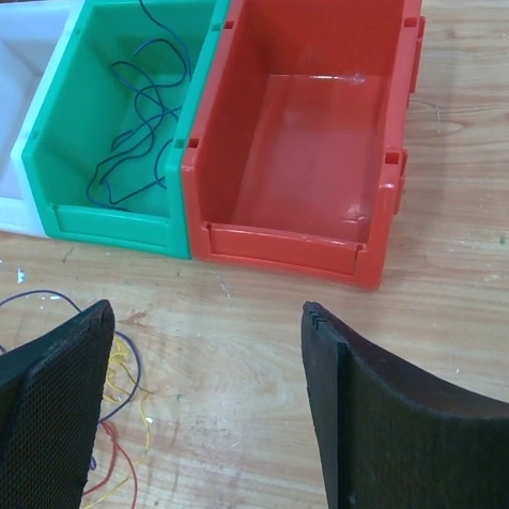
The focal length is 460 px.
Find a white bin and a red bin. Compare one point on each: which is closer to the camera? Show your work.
White bin: pixel (12, 36), depth ≈ 40.4 cm
Red bin: pixel (295, 155), depth ≈ 33.9 cm
Compare the depths: 33.9 < 40.4
Closer to the camera: red bin
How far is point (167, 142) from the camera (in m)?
0.377
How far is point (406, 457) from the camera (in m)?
0.064
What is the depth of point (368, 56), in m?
0.326
